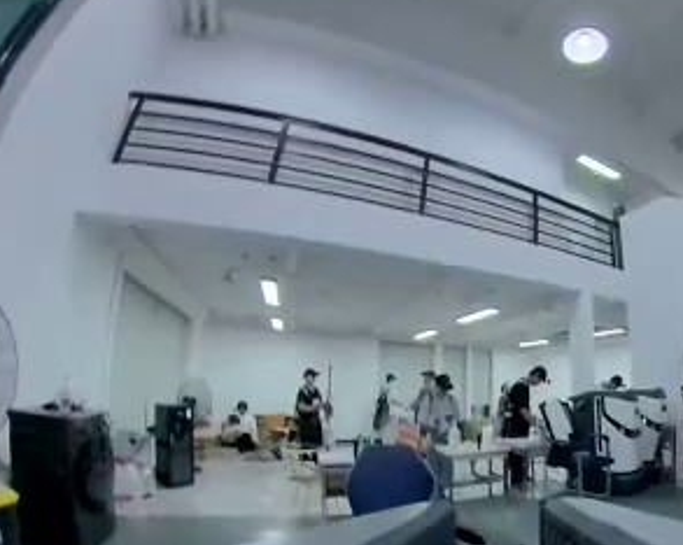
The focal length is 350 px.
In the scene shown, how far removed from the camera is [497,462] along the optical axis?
318.8cm

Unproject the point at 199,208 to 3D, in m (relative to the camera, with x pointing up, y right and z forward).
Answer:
(0.540, -1.203, 3.172)

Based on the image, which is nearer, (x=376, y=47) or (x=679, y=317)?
(x=679, y=317)

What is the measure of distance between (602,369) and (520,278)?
2.416m

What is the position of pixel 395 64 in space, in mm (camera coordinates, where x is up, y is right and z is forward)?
(2511, 472, 4095)

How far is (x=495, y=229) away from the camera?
12.269 feet

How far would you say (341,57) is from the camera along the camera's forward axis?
411.3cm

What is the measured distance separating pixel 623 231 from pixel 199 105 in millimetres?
5152

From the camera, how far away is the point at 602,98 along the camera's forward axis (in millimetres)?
4116

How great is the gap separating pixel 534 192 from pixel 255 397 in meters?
5.297

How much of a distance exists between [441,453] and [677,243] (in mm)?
3670

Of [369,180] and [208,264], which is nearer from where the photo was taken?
[369,180]

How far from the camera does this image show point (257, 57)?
12.762 ft

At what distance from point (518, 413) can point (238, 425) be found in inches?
176.67

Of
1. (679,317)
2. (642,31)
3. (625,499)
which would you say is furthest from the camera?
(642,31)

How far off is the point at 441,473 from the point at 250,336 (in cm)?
412.7

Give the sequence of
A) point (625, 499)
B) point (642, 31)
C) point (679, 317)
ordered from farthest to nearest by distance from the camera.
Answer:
point (642, 31), point (679, 317), point (625, 499)

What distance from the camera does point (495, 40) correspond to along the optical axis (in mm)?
3965

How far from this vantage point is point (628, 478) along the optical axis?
2073 millimetres

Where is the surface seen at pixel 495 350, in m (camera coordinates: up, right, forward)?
(-1.328, 2.569, 5.556)

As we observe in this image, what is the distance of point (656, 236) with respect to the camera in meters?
3.169

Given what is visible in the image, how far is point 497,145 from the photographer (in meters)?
4.094

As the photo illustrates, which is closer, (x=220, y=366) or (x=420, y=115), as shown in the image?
(x=420, y=115)
